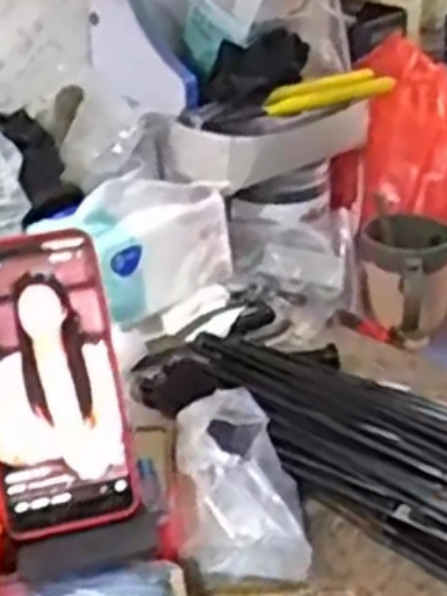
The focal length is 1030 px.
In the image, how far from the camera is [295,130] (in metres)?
0.939

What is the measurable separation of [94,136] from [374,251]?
27.0cm

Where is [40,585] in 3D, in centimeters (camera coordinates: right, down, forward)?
(-10.1, 15.8, 55.9)

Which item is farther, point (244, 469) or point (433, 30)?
point (433, 30)

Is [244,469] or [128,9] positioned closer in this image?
[244,469]

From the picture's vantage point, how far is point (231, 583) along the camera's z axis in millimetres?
603

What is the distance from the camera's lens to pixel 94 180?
915 millimetres

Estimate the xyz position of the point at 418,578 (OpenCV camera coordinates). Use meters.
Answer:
(0.119, 0.172, 0.626)

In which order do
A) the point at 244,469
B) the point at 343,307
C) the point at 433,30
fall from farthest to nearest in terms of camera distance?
the point at 433,30, the point at 343,307, the point at 244,469

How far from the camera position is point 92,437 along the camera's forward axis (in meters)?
0.579

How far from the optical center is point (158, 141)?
3.259 feet

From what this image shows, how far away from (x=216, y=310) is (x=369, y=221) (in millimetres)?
175

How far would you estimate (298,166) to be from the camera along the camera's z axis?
0.968m

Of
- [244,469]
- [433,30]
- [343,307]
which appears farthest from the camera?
[433,30]

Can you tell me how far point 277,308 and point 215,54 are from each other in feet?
0.944

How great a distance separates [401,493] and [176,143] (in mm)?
414

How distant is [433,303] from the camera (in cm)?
96.5

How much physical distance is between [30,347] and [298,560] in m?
0.197

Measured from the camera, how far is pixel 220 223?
0.887m

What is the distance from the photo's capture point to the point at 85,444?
0.578m

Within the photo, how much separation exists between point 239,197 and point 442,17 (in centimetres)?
50.0

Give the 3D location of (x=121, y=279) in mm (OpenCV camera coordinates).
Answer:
(-79, -14, 807)
